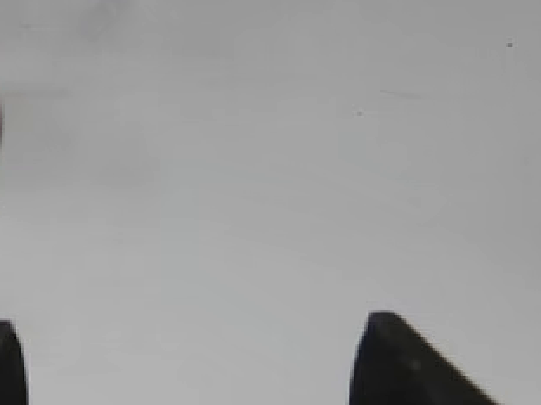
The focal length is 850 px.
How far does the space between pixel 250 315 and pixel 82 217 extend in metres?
0.097

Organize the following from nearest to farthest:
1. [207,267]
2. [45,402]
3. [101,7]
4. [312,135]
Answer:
[45,402], [207,267], [312,135], [101,7]

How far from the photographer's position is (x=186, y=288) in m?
0.386

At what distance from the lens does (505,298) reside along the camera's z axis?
0.394m

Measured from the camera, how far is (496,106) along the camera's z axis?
1.550 feet

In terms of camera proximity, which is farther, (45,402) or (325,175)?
(325,175)

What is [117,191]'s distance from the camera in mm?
416

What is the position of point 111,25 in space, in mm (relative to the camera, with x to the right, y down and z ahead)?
(-93, -104, 495)

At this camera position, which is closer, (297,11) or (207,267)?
(207,267)

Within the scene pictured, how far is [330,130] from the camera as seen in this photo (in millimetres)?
453

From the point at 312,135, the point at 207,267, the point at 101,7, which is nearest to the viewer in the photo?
the point at 207,267

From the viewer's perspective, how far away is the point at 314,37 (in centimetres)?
50.2

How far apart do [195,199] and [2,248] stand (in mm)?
95

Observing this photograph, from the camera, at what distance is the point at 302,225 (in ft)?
1.350

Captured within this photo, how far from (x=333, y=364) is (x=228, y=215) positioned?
0.091m

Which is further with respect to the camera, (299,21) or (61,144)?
(299,21)

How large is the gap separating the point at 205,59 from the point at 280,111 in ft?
0.190

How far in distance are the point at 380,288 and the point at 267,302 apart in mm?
52

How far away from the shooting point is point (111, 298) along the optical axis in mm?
379

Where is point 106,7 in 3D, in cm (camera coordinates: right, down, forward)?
(-9.8, -11.7, 50.4)

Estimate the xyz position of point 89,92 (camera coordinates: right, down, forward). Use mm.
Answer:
(-99, -60, 459)

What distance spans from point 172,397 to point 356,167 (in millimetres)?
156

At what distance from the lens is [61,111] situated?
0.448 metres
